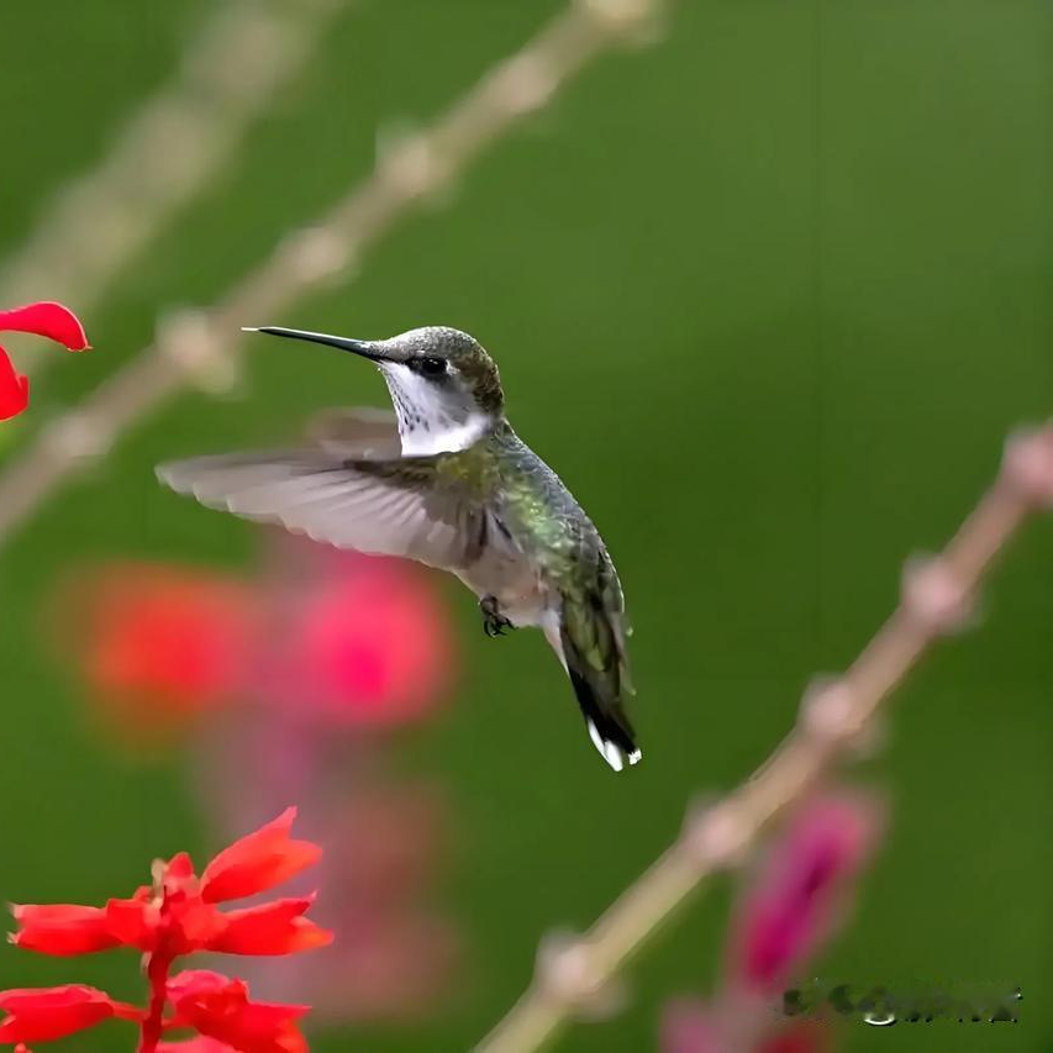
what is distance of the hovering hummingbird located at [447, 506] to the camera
14.4 inches
